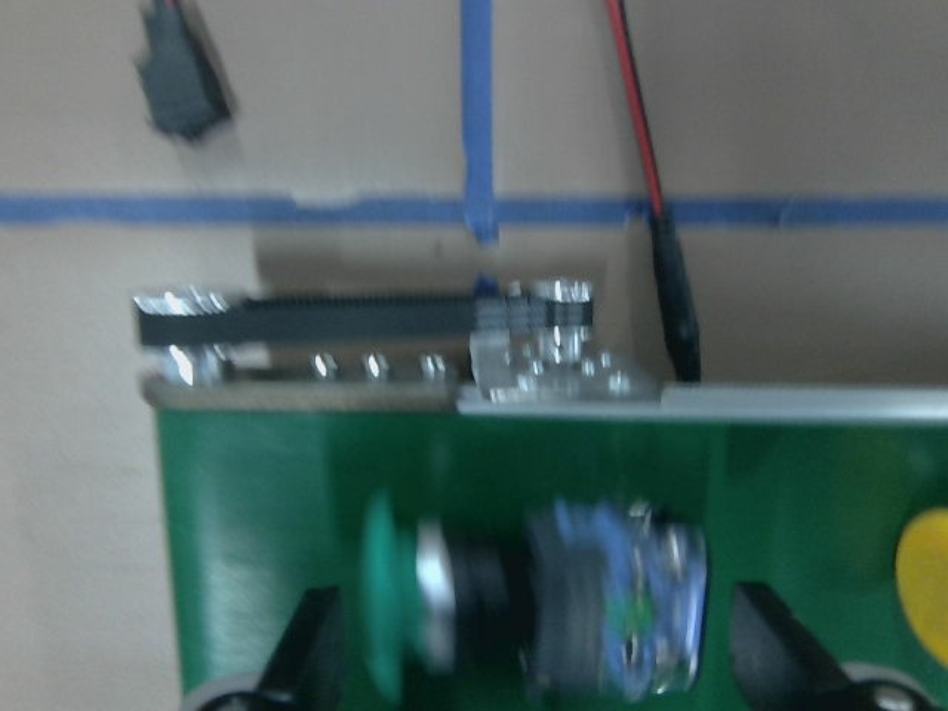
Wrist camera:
**How big a vertical shift, in the gripper frame, aims the gripper at the yellow button? Answer in centimetres. Positive means down.**
-0.5

**Please report the left/right offset of the yellow button from the gripper. Answer in centimetres. Count right as positive.**
+10.5

**Project the fingertip-to-yellow button vector onto the approach axis: how long is it? Answer in centimetres.**
2.2

